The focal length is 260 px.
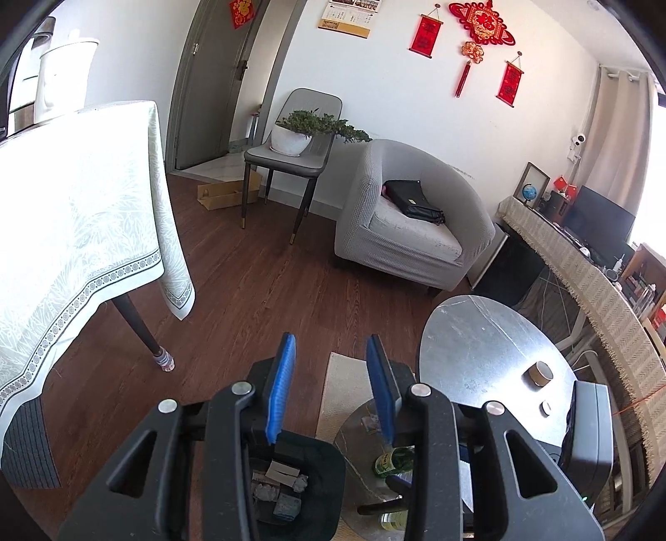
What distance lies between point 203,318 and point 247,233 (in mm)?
639

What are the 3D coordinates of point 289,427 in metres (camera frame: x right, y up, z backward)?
(-0.118, -0.439, -0.641)

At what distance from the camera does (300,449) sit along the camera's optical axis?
43.6 cm

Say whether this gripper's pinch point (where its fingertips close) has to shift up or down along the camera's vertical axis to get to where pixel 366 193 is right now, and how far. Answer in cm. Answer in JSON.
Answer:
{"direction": "up", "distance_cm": 36.5}

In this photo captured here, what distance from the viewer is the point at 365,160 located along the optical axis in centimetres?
102.9

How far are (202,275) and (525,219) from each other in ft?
5.998

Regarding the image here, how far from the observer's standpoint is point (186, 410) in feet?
0.212

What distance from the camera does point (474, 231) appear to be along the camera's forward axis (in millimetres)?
1085

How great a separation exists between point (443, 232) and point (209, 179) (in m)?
1.741

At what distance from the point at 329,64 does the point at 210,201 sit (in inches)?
44.75

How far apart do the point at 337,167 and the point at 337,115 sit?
13.70 inches

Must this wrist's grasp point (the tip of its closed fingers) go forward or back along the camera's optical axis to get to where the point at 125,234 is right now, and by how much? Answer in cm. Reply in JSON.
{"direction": "forward", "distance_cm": 15.3}

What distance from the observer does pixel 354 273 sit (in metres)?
1.335

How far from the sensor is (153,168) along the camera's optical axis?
0.299 m

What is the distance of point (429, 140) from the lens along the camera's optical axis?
1.362m

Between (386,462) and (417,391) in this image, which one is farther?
(386,462)

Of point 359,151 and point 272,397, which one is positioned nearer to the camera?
point 272,397

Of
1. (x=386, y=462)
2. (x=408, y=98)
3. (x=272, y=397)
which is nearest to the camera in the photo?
(x=272, y=397)

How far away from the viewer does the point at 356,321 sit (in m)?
1.064

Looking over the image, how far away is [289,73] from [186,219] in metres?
1.118

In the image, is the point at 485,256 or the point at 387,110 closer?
the point at 387,110

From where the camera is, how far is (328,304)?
1.097 m

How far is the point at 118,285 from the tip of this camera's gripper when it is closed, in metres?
0.375

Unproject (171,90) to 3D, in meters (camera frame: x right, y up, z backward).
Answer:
(-1.218, 1.418, -1.281)

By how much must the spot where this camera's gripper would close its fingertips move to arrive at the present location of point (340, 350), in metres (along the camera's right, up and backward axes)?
(0.037, -0.242, -0.792)

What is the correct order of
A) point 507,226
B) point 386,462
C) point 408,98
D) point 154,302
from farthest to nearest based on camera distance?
point 507,226 > point 408,98 > point 154,302 > point 386,462

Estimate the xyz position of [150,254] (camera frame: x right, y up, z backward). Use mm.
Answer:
(-288, 35, -335)
